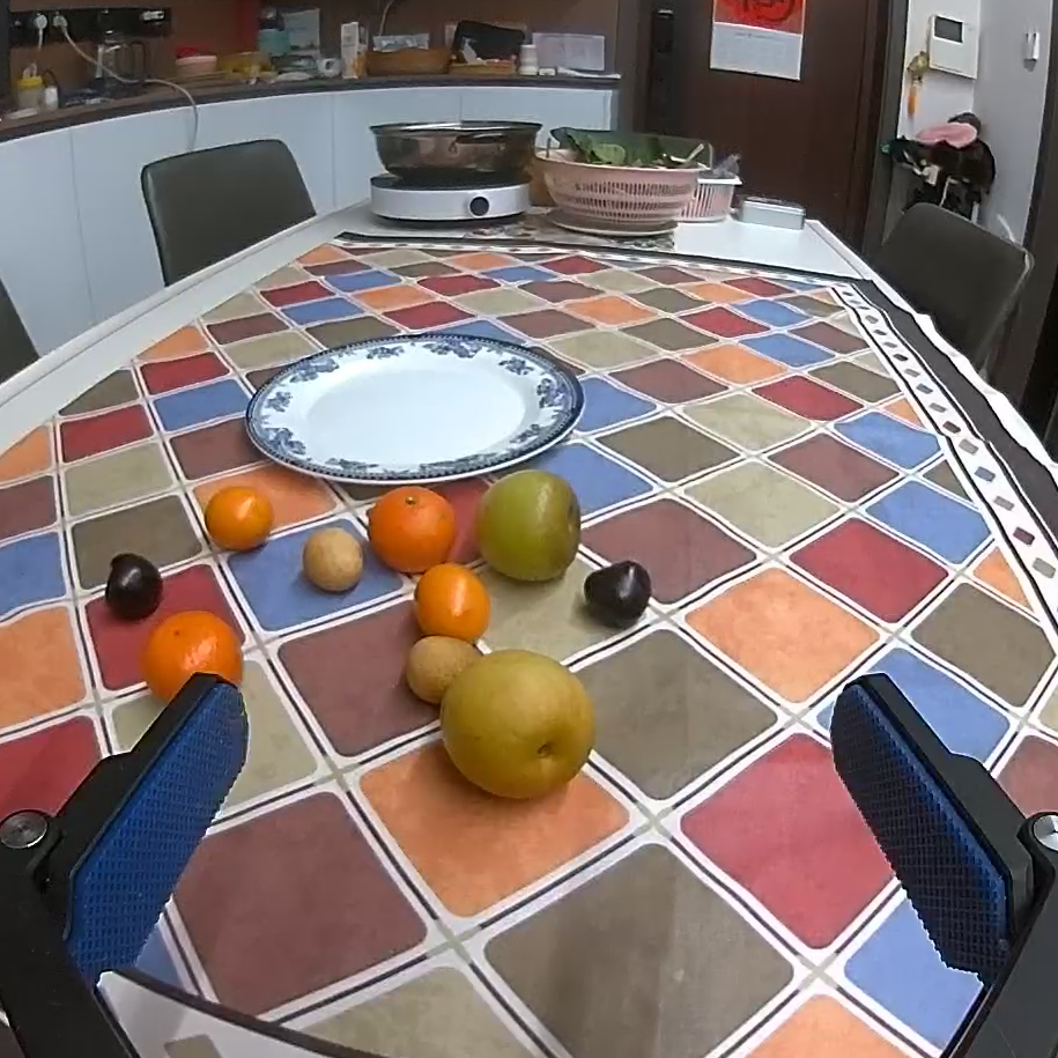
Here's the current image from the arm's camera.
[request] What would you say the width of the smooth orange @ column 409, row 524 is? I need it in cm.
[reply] About 3.9 cm
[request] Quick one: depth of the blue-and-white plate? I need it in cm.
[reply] About 46.5 cm
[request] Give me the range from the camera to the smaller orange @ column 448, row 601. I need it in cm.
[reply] About 27.3 cm
